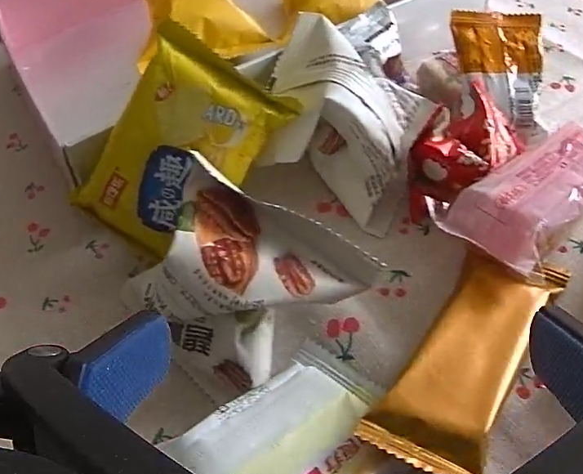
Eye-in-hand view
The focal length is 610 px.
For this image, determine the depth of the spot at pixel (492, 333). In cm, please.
It's roughly 19.7 cm from the lens.
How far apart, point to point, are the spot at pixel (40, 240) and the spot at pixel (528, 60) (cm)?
About 24.6 cm.
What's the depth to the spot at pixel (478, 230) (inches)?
Approximately 8.5 in.
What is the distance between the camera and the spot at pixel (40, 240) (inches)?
Its depth is about 10.7 in.
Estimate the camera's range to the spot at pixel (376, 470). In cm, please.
Looks like 18.7 cm.
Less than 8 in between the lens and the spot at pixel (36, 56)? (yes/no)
No.
